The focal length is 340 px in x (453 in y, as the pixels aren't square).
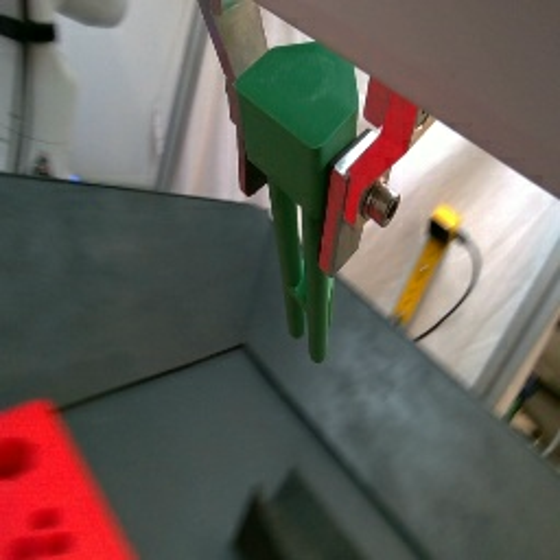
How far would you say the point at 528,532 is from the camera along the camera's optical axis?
0.47 metres

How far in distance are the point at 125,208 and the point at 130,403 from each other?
0.668ft

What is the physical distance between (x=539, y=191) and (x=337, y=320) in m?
0.37

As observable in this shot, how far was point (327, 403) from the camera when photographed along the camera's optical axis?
22.74 inches

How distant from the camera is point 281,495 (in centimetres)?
43.4

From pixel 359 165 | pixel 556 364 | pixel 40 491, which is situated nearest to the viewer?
pixel 359 165

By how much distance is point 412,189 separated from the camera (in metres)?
0.67

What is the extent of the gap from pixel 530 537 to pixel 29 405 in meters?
0.63

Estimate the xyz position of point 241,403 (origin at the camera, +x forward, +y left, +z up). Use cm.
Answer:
(54.4, 5.0, -14.4)

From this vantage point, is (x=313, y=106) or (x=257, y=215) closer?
(x=313, y=106)

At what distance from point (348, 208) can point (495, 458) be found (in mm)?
540

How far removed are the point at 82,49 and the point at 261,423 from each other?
0.79 metres

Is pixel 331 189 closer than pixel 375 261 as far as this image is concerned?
Yes

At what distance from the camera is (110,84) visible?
35.16 inches

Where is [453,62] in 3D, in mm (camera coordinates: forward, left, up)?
(73, -39, 36)

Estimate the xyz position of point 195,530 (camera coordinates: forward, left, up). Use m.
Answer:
(0.371, 0.085, -0.203)

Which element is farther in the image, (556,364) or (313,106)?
(556,364)

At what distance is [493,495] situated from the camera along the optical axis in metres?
0.49

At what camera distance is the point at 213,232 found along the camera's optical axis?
24.28 inches

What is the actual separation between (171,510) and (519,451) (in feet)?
1.65

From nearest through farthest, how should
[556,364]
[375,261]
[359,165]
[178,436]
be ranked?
[359,165], [178,436], [375,261], [556,364]

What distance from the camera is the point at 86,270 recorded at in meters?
0.43

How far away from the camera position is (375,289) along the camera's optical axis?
0.72m
